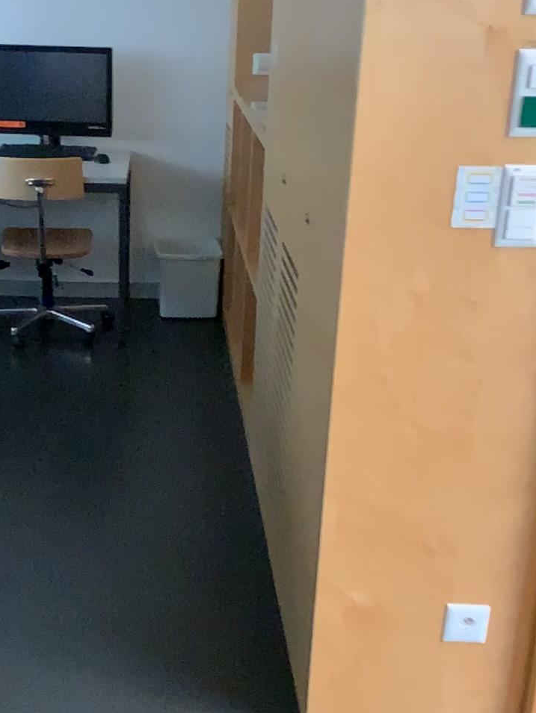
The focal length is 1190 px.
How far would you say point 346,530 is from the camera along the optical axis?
242 centimetres

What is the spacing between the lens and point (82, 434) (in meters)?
4.21

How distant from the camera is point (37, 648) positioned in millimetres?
2851

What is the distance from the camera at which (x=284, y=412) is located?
315 centimetres

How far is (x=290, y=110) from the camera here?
3.22 meters

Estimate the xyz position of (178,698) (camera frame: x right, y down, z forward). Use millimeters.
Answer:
(-204, 787, 2690)

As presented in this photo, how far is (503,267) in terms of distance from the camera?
228 cm

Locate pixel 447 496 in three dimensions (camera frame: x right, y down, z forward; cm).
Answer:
(36, 28, 242)

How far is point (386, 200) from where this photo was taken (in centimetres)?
223

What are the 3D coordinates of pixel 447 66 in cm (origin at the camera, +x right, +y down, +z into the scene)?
(31, -51, 216)

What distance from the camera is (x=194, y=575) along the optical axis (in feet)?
10.7

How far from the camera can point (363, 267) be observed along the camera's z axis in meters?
2.27
